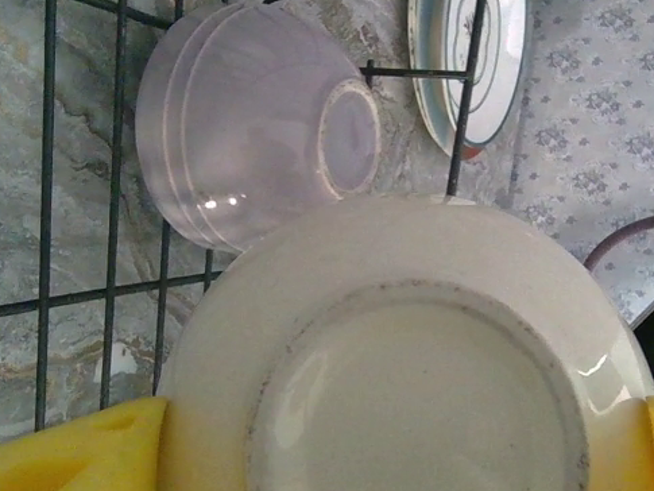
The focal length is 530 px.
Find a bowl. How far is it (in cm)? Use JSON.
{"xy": [391, 385], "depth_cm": 7.6}
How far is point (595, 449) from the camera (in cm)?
7.6
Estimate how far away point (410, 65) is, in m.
0.42
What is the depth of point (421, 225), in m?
0.08
